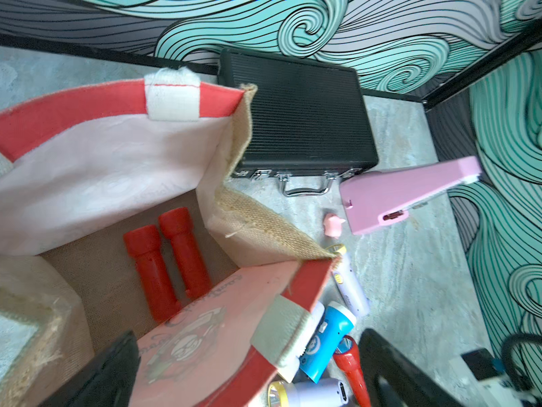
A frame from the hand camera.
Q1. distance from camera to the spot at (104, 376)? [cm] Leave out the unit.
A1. 6.5

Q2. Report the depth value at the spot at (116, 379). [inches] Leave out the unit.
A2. 2.8

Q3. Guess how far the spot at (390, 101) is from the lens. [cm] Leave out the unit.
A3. 63.6

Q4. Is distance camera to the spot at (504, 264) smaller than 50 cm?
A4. no

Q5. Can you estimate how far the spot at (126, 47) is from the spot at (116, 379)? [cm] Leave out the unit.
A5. 50.7

